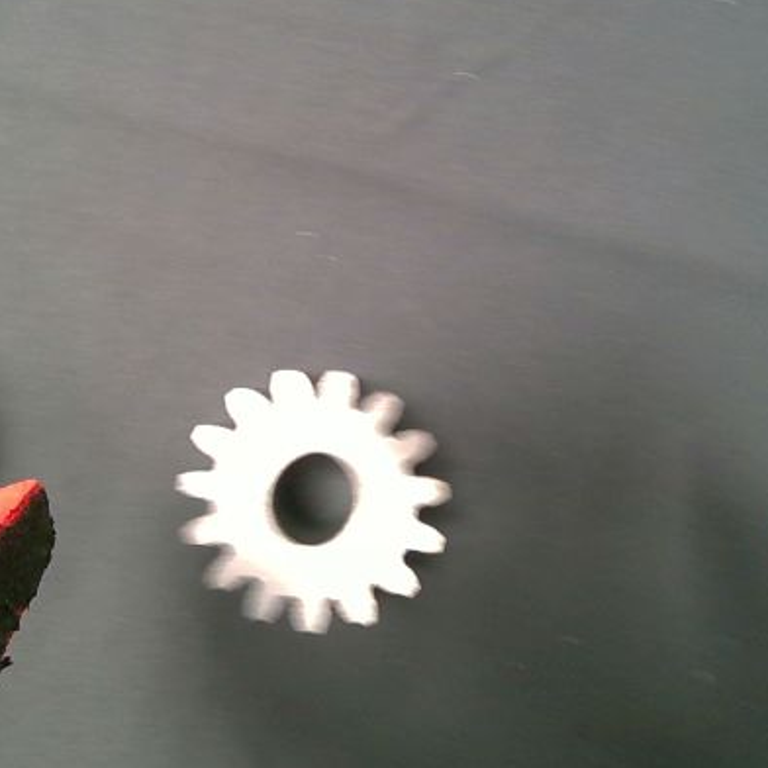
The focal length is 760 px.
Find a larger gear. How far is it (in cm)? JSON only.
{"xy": [306, 420], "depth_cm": 13.1}
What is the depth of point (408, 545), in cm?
12.7
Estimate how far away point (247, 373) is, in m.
0.153
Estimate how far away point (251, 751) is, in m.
0.148
